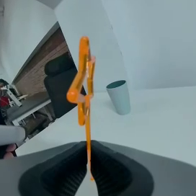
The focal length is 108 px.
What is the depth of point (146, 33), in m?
0.554
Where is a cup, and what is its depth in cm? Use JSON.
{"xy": [119, 96], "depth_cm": 37.3}
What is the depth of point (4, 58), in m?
3.345
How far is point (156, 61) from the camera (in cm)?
58.7
